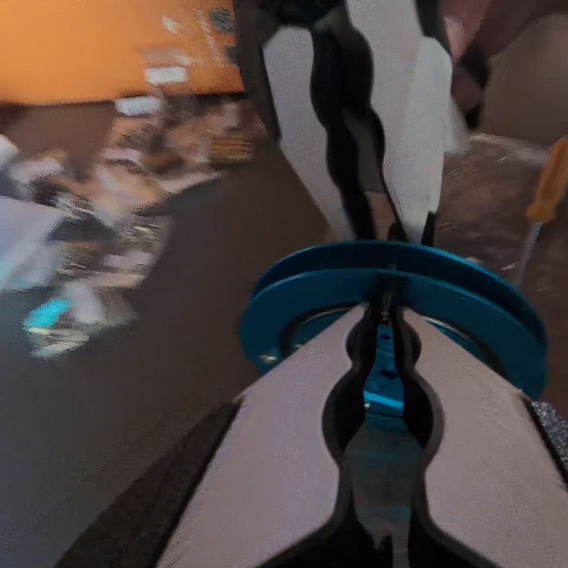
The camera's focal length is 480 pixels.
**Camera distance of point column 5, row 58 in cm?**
48.9 centimetres.

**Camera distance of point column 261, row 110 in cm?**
20.3 centimetres.

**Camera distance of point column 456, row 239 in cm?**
29.5 centimetres.

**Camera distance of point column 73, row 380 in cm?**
30.1 centimetres.

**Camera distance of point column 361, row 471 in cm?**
21.8 centimetres.

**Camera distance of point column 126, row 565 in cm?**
6.6 centimetres.

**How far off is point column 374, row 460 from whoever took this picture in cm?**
22.0 centimetres.

